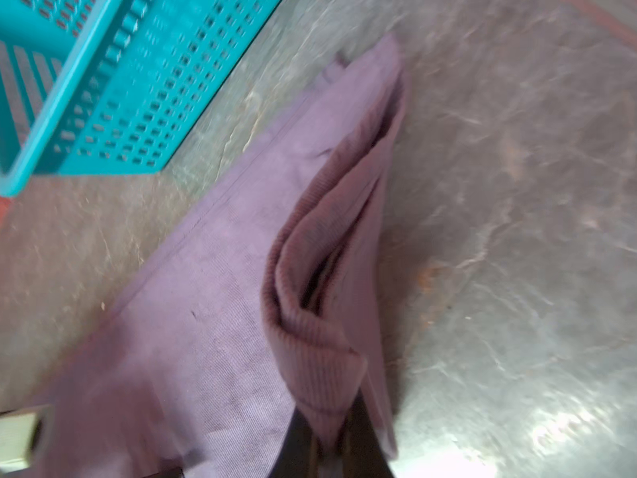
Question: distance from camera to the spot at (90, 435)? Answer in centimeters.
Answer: About 30.0 centimeters from the camera.

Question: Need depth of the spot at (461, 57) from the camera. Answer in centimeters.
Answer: The depth is 15.8 centimeters.

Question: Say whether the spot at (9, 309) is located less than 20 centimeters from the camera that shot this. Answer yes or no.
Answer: no

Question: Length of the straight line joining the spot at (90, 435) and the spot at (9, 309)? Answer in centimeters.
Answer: Best guess: 27.8 centimeters.

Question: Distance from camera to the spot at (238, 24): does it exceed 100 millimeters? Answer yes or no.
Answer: yes

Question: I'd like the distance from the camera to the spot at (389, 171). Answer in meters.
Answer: Estimated at 0.172 meters.

